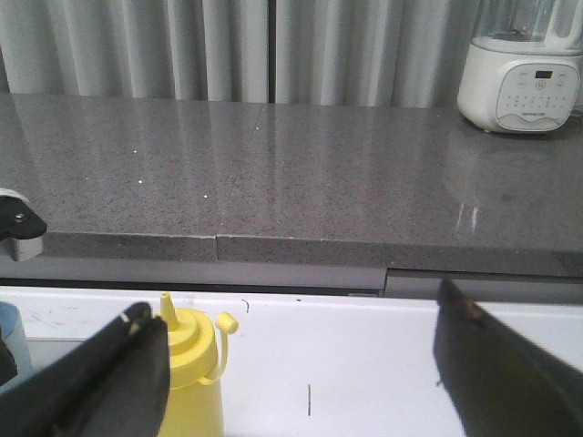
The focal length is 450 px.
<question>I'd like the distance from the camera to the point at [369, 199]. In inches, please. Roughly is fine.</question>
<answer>The point at [369, 199] sits about 27 inches away.</answer>
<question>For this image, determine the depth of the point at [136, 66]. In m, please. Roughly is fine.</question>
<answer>I'd estimate 1.12 meters.</answer>
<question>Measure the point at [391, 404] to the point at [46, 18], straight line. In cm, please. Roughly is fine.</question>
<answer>About 116 centimeters.</answer>
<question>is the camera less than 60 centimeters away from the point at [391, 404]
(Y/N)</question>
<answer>Y</answer>
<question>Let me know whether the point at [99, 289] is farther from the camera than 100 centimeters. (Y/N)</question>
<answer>N</answer>
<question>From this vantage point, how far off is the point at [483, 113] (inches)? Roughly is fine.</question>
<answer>37 inches from the camera.</answer>
